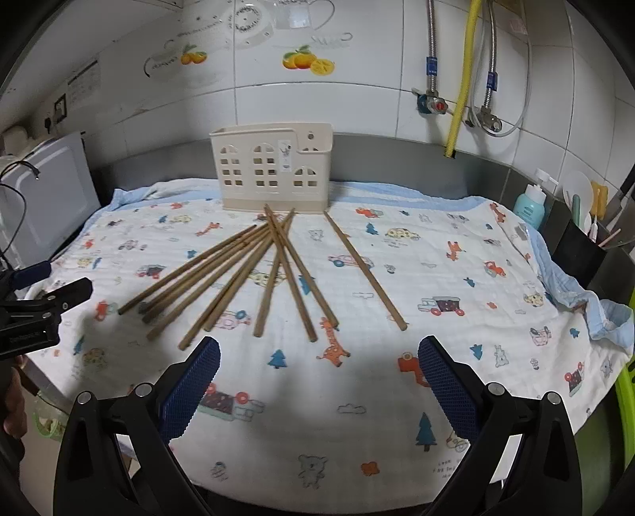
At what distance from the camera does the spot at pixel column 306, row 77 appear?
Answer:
36.6 cm
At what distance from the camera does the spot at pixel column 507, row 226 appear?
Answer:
36.2 cm
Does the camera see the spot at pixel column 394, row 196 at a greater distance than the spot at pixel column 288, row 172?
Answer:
Yes
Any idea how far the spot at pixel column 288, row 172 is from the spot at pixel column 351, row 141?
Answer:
17.3 cm
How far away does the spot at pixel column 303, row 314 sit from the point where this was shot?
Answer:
23.9 cm
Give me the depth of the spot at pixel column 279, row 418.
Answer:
16.3 cm
